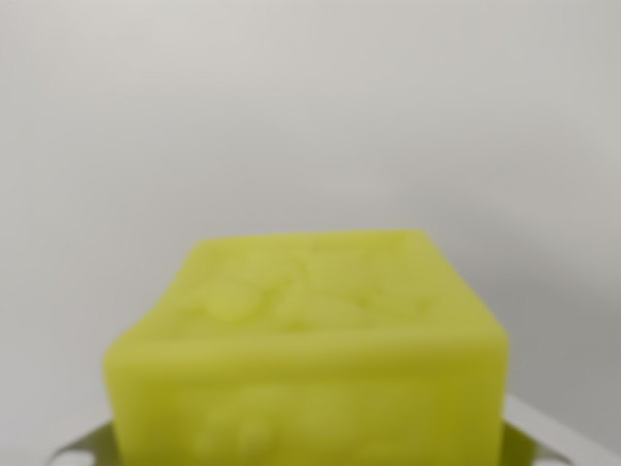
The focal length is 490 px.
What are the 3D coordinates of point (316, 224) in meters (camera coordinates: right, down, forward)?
(-0.001, -0.005, 0.228)

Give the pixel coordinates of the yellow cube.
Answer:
(305, 349)

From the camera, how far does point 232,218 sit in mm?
229

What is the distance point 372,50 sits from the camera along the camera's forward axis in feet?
0.68

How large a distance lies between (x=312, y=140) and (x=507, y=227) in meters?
0.10

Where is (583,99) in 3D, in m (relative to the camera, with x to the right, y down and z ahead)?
(0.112, -0.057, 0.210)

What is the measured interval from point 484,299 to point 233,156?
0.14 metres

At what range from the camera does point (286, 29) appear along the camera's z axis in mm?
205

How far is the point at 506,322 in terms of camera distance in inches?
9.40

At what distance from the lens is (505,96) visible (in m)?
0.21

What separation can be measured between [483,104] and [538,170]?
0.127ft

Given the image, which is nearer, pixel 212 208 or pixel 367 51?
pixel 367 51

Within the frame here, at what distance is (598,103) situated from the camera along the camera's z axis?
21.0 cm

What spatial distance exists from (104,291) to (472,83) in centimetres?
19.4

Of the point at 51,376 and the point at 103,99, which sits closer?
the point at 103,99

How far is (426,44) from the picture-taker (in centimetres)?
20.5

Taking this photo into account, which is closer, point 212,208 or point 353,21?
point 353,21

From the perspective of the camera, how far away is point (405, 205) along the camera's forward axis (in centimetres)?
22.5
